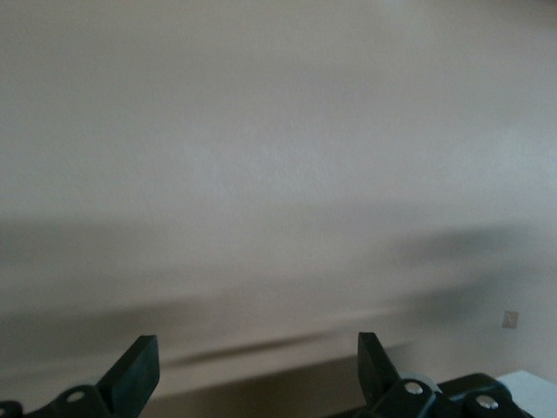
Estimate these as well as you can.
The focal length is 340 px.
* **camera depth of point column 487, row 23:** 36.0 cm.
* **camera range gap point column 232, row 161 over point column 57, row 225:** 4.4 cm.
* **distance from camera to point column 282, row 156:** 28.8 cm.
